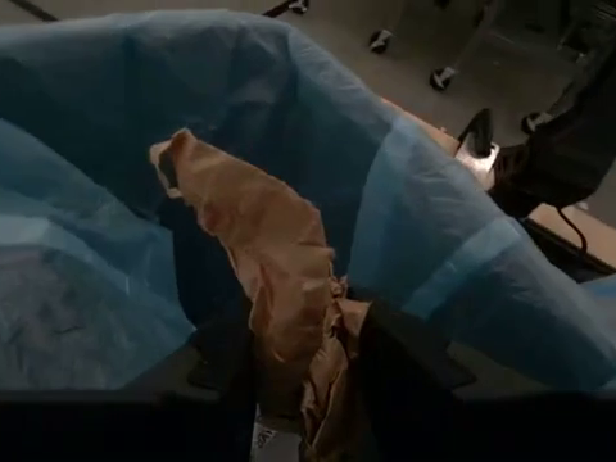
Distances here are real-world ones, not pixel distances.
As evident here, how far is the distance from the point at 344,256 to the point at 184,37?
12.5 cm

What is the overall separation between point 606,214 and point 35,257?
2606 mm

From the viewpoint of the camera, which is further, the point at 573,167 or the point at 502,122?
the point at 502,122

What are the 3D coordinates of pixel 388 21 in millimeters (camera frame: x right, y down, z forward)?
(528, -1400, 2827)

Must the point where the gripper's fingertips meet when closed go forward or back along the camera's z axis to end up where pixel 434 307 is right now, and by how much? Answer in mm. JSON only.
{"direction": "forward", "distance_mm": 58}

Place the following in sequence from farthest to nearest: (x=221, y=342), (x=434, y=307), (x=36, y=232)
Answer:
(x=434, y=307) > (x=36, y=232) > (x=221, y=342)

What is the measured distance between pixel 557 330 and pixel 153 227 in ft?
0.543

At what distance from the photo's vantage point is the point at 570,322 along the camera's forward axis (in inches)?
5.31

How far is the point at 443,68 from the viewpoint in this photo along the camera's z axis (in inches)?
106.23

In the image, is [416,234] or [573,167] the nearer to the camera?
[416,234]

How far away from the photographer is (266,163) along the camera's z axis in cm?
21.9

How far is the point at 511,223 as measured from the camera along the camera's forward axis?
0.499ft

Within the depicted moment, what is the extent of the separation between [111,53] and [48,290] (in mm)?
105

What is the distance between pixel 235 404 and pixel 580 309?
0.119m

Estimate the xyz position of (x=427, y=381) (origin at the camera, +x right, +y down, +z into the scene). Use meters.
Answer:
(0.019, 0.024, 0.066)

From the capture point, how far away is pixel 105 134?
181 millimetres

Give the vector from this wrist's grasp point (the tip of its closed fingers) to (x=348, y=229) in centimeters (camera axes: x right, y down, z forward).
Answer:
(1.9, -2.1, 9.4)

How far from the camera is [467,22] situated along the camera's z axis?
3.280 meters

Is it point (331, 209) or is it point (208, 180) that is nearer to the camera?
point (208, 180)

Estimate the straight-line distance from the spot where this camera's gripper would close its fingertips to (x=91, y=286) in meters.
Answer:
0.071

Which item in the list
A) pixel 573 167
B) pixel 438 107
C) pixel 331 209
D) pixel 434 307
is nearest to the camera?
pixel 434 307

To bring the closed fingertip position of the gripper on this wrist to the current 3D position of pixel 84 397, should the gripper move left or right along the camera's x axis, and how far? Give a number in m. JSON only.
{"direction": "left", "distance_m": 0.019}

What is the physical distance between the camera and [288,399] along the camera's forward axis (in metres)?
0.090

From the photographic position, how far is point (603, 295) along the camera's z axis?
45.2 cm

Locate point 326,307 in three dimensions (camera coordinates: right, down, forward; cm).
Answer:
(0.4, 1.6, 8.8)

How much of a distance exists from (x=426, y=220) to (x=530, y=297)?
4.4 centimetres

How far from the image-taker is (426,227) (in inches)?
6.53
